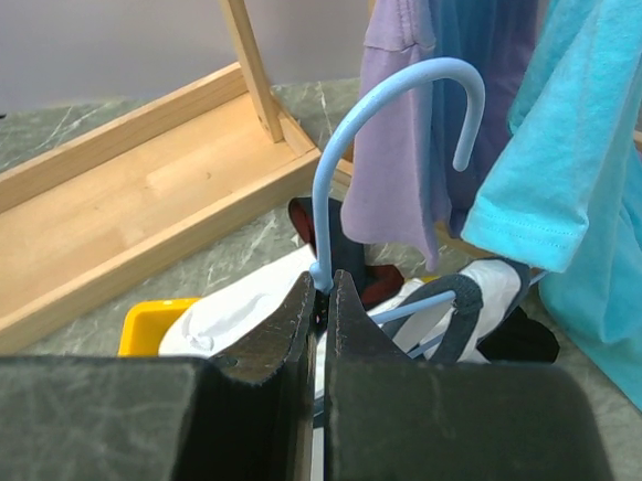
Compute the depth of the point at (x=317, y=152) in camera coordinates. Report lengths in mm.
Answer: It's roughly 550 millimetres from the lens.
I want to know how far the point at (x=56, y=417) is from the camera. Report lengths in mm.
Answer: Approximately 33 millimetres.
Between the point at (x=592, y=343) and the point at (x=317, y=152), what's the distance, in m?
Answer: Straight line: 0.366 metres.
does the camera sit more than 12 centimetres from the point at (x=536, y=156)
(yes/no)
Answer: Yes
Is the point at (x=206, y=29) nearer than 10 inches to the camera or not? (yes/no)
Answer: No
